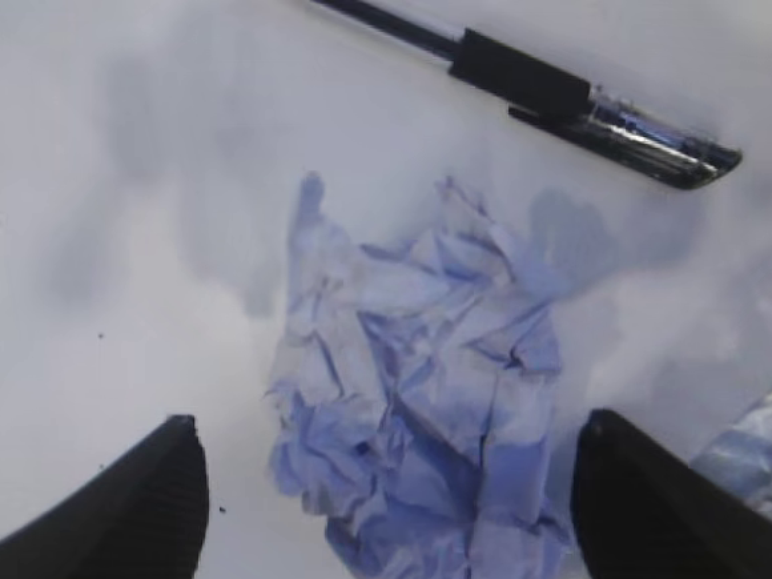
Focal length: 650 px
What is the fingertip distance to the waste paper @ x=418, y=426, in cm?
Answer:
1.1cm
